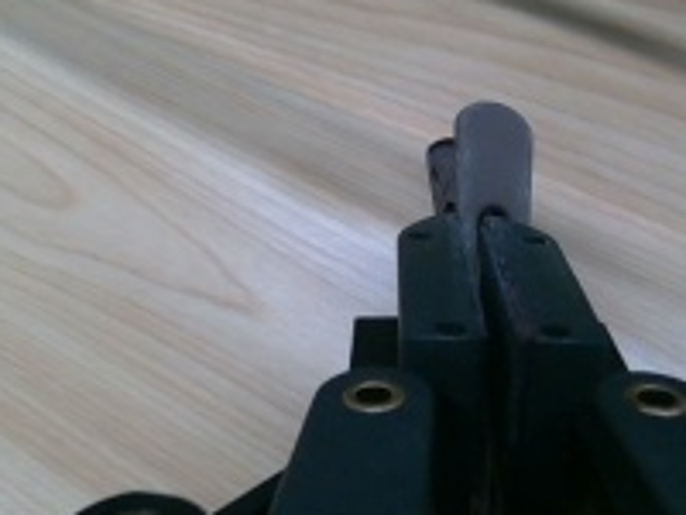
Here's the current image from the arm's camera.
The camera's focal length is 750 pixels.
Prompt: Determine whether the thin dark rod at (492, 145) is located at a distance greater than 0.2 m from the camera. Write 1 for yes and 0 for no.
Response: 0

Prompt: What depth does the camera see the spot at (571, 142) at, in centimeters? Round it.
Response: about 16 cm

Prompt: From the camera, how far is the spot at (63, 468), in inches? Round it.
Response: about 5 in

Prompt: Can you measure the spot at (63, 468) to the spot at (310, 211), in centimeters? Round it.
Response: about 6 cm

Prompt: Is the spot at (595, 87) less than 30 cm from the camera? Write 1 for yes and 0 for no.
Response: 1

